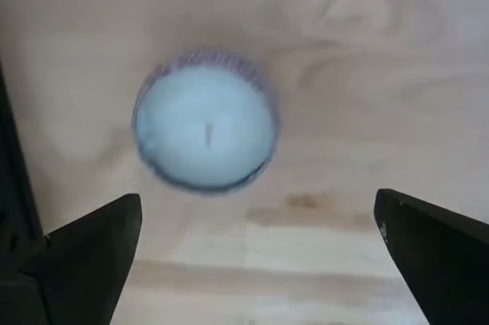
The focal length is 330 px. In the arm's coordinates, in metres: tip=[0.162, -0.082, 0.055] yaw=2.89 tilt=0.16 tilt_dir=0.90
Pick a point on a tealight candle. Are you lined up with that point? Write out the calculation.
Tealight candle: at (205, 132)
Where the gripper would land: (254, 153)
Offset right in the image ≈ -0.020 m
Offset up in the image ≈ 0.009 m
Image right, in the arm's axes = (cos(yaw), sin(yaw)) = (cos(2.89), sin(2.89)) = (-0.969, 0.249)
Image up, in the arm's axes = (-sin(yaw), cos(yaw)) = (-0.249, -0.969)
Move = offset right × image right + offset up × image up = -0.020 × (-0.969, 0.249) + 0.009 × (-0.249, -0.969) = (0.017, -0.014) m
Goal = tip + move = (0.162, -0.082) + (0.017, -0.014) = (0.179, -0.096) m
Length of the move = √(0.017² + (-0.014)²) = 0.022 m
Lined up (within 0.02 m)? 0.022 ≥ 0.02, so no
